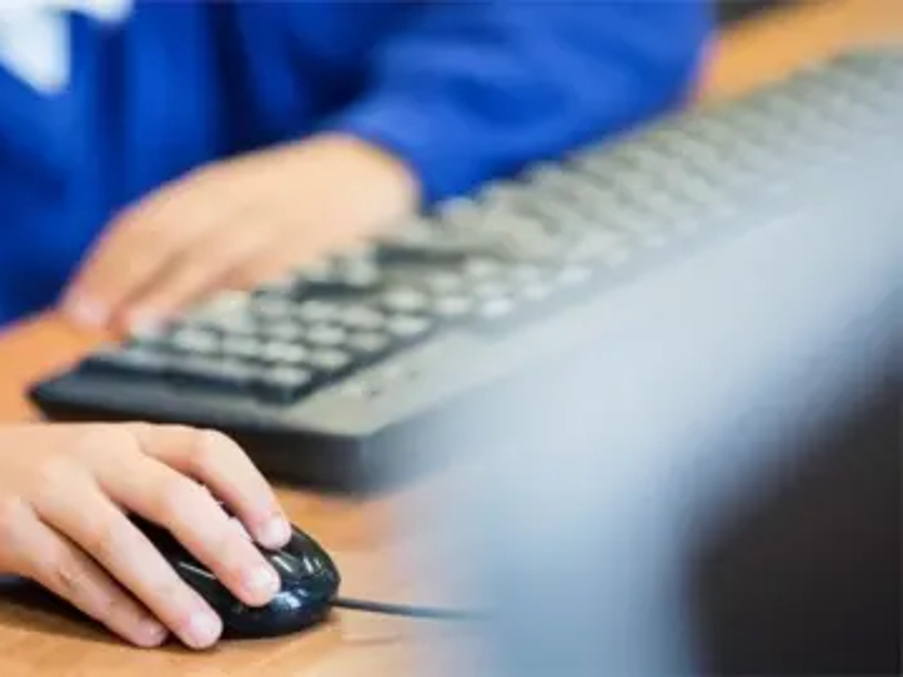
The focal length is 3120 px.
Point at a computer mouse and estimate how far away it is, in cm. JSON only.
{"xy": [287, 603], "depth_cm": 103.2}
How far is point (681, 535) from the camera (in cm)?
79.8
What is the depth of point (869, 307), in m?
0.83
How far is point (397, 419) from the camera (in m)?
1.15
